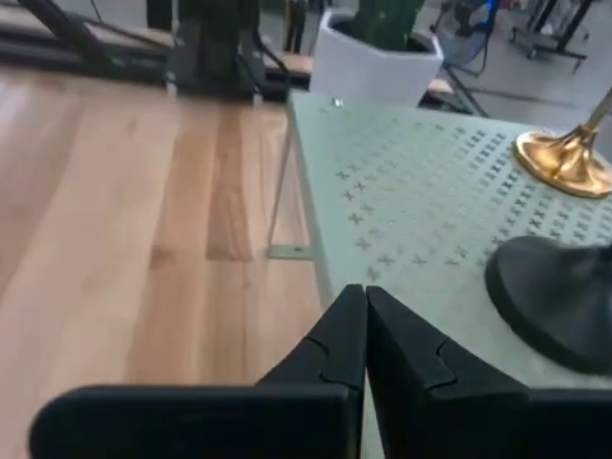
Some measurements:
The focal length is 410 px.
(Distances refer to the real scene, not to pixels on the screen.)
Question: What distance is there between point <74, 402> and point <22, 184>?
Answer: 41 centimetres.

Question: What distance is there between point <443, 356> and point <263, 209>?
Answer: 35 centimetres.

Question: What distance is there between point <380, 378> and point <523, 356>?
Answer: 9 centimetres.

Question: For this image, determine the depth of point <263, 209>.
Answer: 40 centimetres.

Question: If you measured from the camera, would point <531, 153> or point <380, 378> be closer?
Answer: Point <380, 378>.

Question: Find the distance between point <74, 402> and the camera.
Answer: 4 centimetres.

